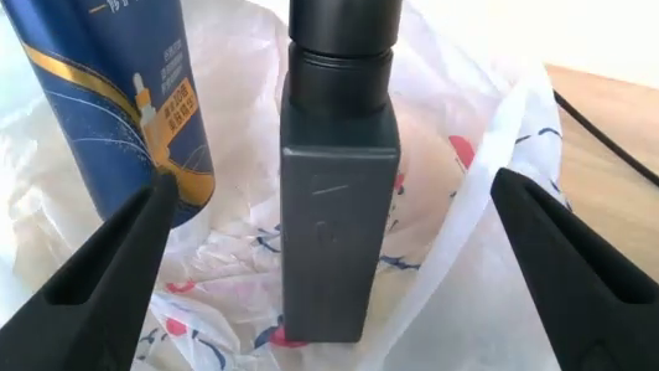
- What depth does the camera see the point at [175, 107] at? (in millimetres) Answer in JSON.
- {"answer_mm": 157}
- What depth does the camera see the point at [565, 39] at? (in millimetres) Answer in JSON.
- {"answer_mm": 407}
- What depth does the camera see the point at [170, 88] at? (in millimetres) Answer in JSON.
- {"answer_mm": 152}
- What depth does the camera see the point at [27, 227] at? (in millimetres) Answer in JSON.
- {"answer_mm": 206}
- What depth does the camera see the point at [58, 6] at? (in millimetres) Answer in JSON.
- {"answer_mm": 108}
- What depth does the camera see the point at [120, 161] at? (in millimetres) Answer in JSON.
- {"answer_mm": 145}
